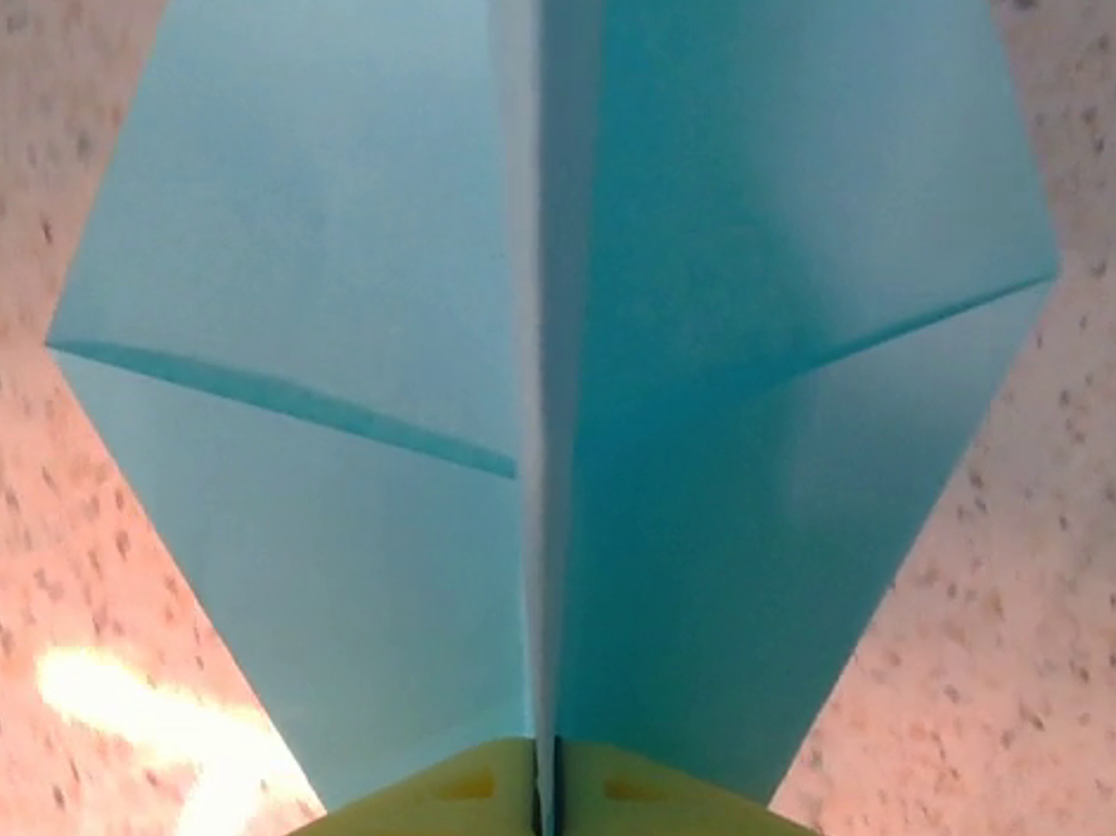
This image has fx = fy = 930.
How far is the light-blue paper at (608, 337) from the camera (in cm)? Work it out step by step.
Real span ≈ 9.5 cm
Opposite edges: (50, 337), (1024, 337)
Span in the image = 1024 - 50 = 974 px
Distance = focal length * real span / span in the image = 930 * 9.5 / 974 = 9.1 cm
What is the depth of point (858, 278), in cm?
9.0
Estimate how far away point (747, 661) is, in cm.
9.4
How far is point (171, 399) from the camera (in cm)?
8.7
